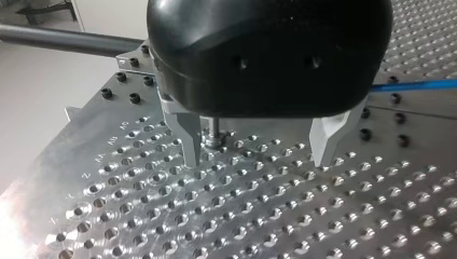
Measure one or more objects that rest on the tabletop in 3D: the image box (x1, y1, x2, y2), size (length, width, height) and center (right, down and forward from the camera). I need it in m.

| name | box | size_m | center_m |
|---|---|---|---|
| metal bolt | [205, 118, 223, 148] | [0.013, 0.008, 0.025] | [-0.012, 0.003, 0.264] |

